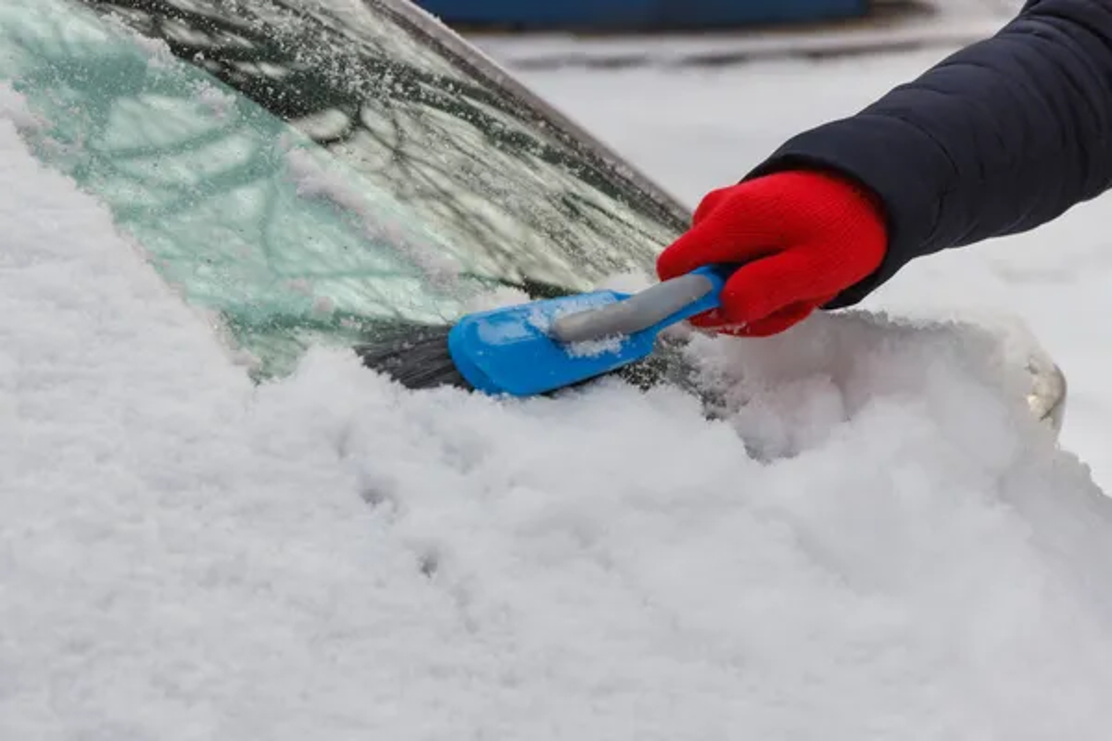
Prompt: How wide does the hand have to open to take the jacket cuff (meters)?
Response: Somewhere near 0.111m.

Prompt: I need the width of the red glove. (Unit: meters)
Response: I'd say 0.082m.

